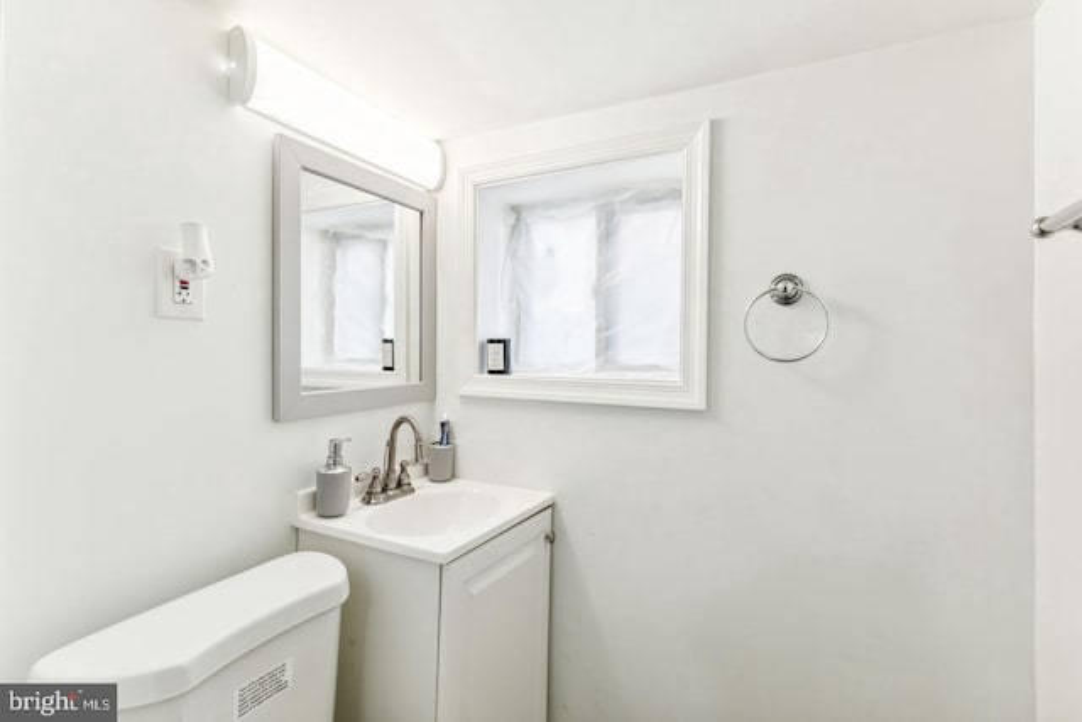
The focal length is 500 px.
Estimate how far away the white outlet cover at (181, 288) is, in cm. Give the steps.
Edge pixels: (178, 249), (178, 319)
True size: about 15.4 cm
Size in pixels = 319 - 249 = 70 px
Distance from the camera = focal length * true size / size in pixels = 500 * 15.4 / 70 = 110.0 cm
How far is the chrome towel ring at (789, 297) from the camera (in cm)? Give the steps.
Edge pixels: (756, 354), (817, 293)
True size: about 23.1 cm
Size in pixels = sqrt((817 - 756)^2 + (354 - 293)^2) = 86 px
Distance from the camera = focal length * true size / size in pixels = 500 * 23.1 / 86 = 134.3 cm
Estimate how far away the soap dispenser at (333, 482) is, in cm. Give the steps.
Edge pixels: (337, 437), (331, 518)
True size: about 22.6 cm
Size in pixels = sqrt((337 - 331)^2 + (518 - 437)^2) = 81 px
Distance from the camera = focal length * true size / size in pixels = 500 * 22.6 / 81 = 139.5 cm
